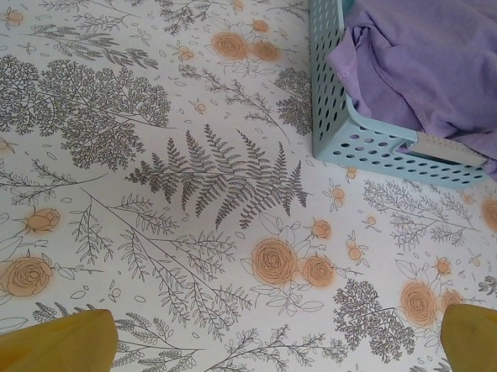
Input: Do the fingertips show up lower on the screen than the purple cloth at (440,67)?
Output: Yes.
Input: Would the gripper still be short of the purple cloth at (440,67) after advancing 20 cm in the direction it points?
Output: Yes
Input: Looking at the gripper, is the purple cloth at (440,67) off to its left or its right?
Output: Right.
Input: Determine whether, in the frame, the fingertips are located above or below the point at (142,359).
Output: The fingertips appear above the point at (142,359) in the frame.
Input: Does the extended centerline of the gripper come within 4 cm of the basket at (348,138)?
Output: No
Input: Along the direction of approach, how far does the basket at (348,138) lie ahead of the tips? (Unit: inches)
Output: The basket at (348,138) is 8.3 in ahead.
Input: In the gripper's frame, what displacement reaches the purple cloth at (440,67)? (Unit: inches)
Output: Move 6.4 in right, 2.0 in up and 10.8 in forward.
